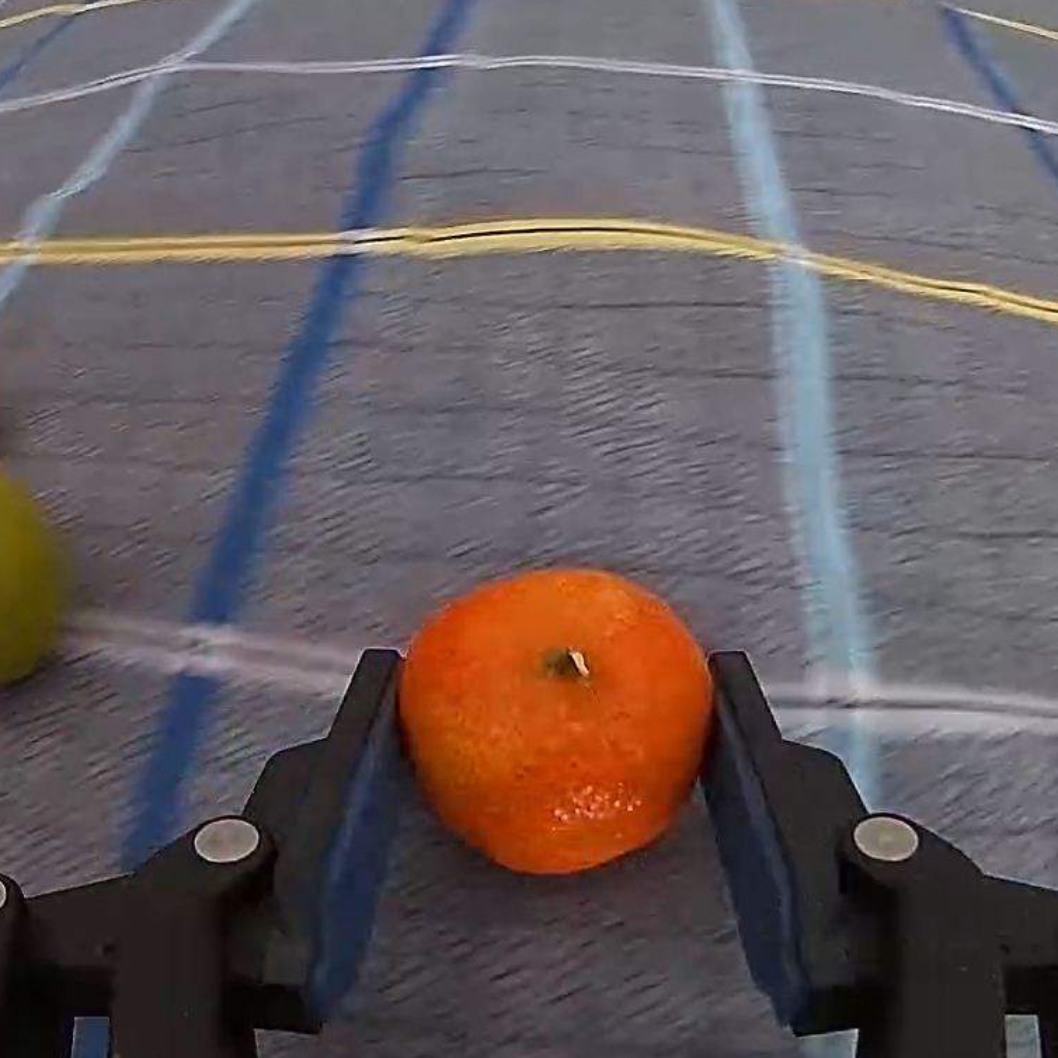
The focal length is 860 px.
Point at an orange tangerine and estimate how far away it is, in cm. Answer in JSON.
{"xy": [554, 717], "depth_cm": 9.2}
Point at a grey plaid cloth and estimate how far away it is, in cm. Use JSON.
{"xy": [980, 416], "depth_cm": 16.5}
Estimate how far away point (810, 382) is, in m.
0.171
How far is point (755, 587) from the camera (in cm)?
14.1
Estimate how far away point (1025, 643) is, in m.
0.132
